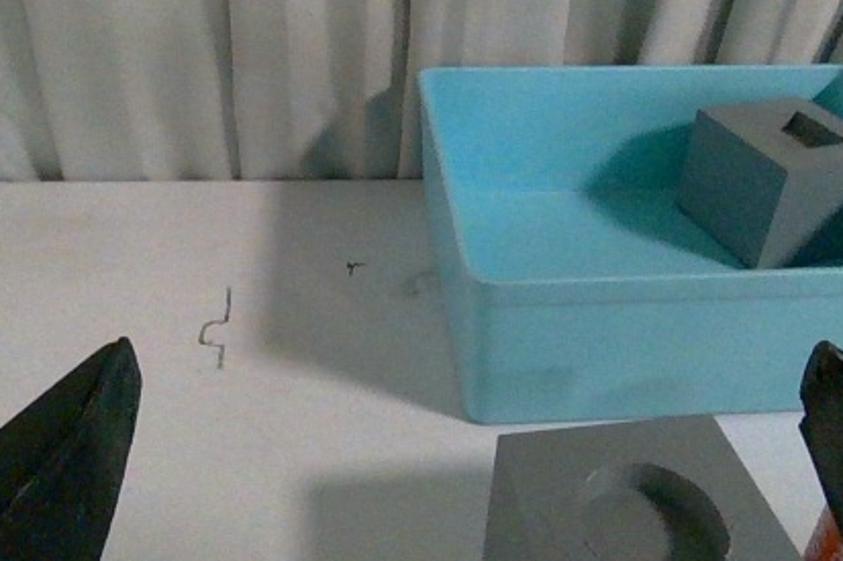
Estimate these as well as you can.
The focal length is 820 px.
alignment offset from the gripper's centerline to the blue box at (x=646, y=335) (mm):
119 right / 189 down
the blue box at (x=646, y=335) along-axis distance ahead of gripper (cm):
22.1
